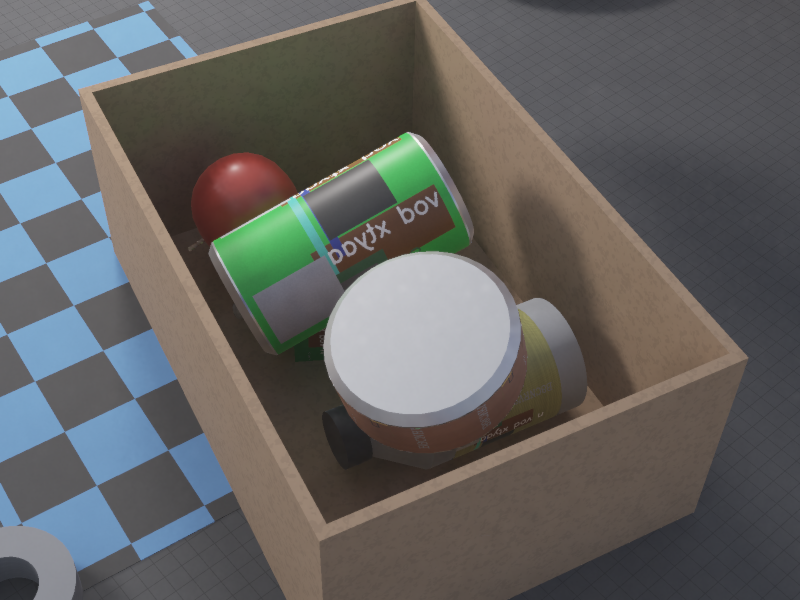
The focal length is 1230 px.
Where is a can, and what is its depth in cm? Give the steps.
Location: (338, 239)
Edges: (235, 304), (452, 180)
Size in pixels = √((452 − 235)² + (304 − 180)²) = 250 px
Physical size ≈ 12.1 cm
Distance = focal length × physical size / size in pixels = 1230 × 12.1 / 250 = 59.5 cm
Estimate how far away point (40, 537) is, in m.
0.574
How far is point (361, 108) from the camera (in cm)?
73.2
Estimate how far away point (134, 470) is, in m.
0.623
